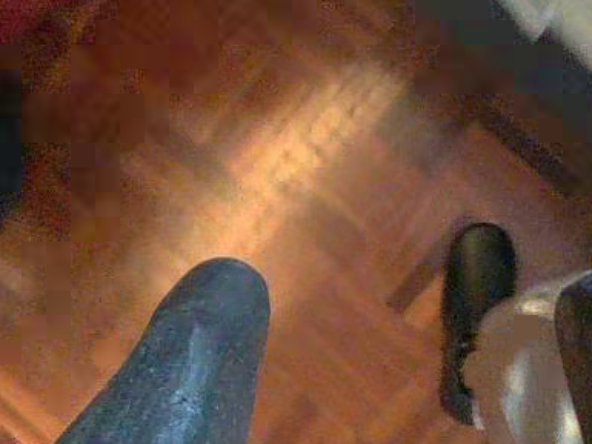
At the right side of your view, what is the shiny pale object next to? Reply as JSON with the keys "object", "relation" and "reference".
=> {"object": "shiny pale object", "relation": "next to", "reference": "black rounded object"}
Estimate depth: the parquet floor located at (257, 159). Round it.
=> 65 cm.
Could you estimate how far the point at (392, 304) is from the camera? Round it.
=> 61 cm.
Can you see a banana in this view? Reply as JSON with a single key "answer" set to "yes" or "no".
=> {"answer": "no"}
what's the real distance the point at (33, 255) to the point at (392, 304)
Round it.
=> 38 cm.
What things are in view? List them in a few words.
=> wooden floor, dark rounded gripper finger, black rounded object, shiny pale object
How far would I have to move to get from the point at (488, 122) to the parquet floor located at (257, 159) in a straight line? Round it.
=> 24 cm.
